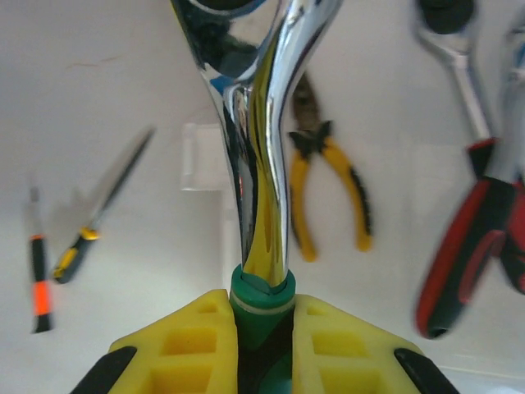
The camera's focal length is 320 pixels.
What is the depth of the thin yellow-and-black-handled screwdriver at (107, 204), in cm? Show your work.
Physical span ~ 15.9 cm
Edges: (57, 281), (149, 141)
Span in pixels = sqrt((149 - 57)**2 + (281 - 141)**2) = 168 px
Distance from the camera = focal length * physical span / span in pixels = 320 * 15.9 / 168 = 30.3 cm
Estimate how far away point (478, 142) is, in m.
0.14
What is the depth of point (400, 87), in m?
0.23
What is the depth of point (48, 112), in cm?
34.0
